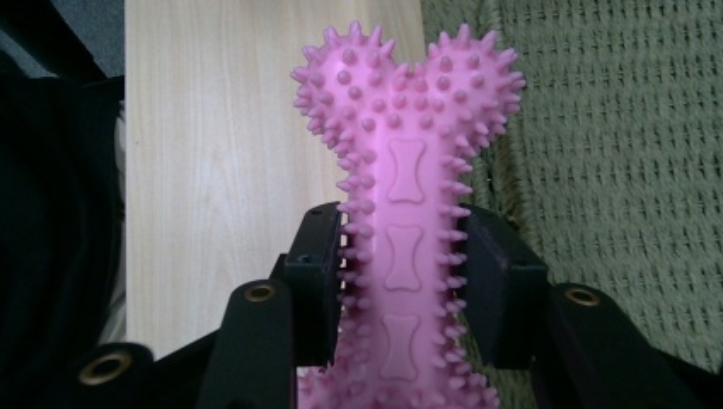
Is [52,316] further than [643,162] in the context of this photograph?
Yes

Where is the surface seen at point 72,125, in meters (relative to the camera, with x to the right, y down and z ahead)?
(-0.283, -0.078, 0.361)

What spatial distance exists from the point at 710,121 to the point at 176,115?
1.301ft

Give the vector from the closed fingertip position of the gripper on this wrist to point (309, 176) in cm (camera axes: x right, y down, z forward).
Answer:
(-4.7, -2.7, 16.2)

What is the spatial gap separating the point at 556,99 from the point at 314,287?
27.4cm

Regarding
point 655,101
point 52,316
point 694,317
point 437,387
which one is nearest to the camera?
point 437,387

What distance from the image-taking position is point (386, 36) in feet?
0.958

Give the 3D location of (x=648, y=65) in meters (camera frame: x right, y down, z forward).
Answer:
(0.217, -0.104, 0.277)

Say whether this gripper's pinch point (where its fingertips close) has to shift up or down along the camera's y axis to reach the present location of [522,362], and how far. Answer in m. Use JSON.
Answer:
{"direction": "down", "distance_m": 0.024}

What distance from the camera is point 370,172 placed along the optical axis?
7.8 cm

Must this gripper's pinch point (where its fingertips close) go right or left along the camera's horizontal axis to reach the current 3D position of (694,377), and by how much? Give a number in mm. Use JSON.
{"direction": "right", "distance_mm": 40}

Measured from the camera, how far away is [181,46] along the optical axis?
29.6 centimetres

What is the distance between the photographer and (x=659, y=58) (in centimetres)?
27.8

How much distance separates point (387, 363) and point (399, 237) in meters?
0.025

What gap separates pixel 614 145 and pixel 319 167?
21.5 cm

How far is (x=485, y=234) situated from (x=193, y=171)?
25.2 cm

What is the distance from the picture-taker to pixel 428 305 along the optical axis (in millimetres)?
74

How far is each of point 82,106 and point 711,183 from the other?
0.550 metres

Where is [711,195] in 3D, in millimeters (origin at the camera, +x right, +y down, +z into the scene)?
(247, -6, 259)

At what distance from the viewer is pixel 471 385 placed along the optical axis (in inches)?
2.94

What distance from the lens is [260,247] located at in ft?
0.872

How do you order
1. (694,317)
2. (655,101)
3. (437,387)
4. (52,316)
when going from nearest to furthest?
(437,387), (694,317), (655,101), (52,316)

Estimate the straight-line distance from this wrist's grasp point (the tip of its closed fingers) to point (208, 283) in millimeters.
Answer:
196

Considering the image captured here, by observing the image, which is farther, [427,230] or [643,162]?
[643,162]

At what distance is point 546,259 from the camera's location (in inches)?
9.96

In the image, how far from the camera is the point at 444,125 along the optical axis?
3.05 inches

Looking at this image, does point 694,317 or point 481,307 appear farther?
point 694,317
